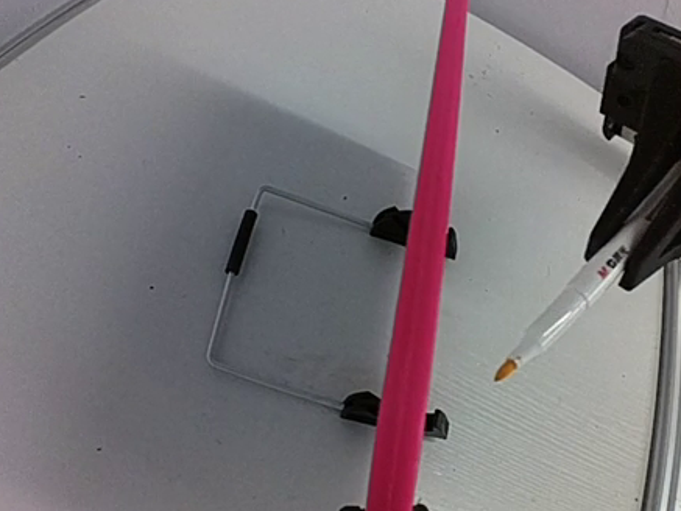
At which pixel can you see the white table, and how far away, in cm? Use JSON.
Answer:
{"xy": [91, 201], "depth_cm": 38.7}

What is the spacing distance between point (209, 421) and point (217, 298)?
0.295ft

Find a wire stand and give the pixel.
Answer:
[239, 243]

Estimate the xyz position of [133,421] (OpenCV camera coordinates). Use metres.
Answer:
(-0.135, 0.106, 0.314)

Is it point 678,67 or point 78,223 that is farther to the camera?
point 78,223

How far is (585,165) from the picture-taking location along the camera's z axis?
58.0 centimetres

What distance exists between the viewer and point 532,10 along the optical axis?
2.248 ft

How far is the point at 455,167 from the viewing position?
51.3 cm

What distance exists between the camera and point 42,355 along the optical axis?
318 millimetres

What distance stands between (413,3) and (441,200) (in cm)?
67.3

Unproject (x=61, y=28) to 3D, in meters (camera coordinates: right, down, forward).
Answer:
(-0.303, -0.239, 0.481)

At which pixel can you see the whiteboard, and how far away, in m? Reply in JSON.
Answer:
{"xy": [324, 92], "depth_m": 0.518}

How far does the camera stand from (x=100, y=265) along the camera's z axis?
363mm

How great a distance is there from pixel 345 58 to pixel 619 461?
48.9 centimetres

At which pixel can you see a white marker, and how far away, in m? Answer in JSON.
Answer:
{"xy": [574, 303], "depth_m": 0.138}

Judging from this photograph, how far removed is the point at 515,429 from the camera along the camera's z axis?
0.38 meters

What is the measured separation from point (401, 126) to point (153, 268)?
0.929 ft

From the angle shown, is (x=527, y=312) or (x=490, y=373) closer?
(x=490, y=373)

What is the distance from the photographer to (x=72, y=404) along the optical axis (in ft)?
1.01

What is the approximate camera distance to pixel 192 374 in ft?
1.12
